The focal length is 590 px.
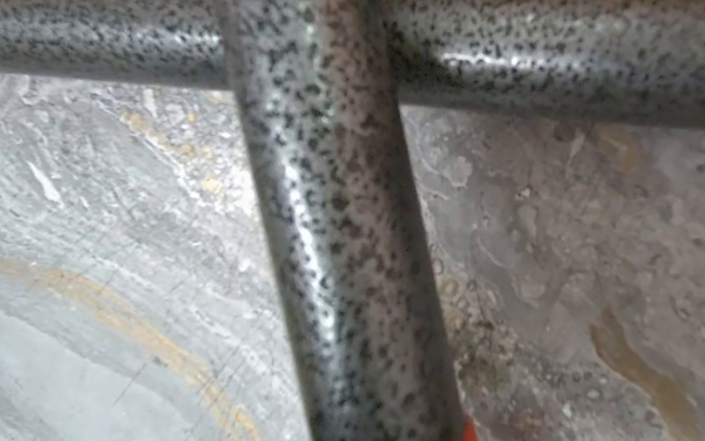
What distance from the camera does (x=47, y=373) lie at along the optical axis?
17.5 centimetres

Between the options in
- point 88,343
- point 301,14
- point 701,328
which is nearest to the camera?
point 301,14

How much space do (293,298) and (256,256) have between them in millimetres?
63

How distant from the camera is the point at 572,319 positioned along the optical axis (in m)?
0.12

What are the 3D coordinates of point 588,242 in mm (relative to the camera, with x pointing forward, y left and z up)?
(114, -48, -4)

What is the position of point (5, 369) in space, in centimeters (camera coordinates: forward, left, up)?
(18.1, 9.4, -3.7)

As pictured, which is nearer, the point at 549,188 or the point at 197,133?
the point at 549,188

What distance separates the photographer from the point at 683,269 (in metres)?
0.11

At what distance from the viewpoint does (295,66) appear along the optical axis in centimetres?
7.5

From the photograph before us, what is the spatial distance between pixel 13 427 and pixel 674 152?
7.31 inches

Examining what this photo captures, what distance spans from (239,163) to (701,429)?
0.11 m

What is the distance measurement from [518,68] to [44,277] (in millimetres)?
138

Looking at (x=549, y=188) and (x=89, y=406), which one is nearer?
(x=549, y=188)

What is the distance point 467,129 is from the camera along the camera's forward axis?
11.8cm

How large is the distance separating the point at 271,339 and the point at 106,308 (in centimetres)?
4.7

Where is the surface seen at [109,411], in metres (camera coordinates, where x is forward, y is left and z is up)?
(0.171, 0.062, -0.046)

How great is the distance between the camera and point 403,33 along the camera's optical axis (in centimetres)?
8.9

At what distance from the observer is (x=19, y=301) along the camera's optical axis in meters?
0.17

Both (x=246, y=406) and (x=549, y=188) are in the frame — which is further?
(x=246, y=406)

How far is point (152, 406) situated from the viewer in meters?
0.17

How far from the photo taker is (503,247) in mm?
121

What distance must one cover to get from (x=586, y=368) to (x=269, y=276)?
7.4 centimetres

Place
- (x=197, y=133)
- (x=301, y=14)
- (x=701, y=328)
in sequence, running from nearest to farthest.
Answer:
(x=301, y=14) → (x=701, y=328) → (x=197, y=133)
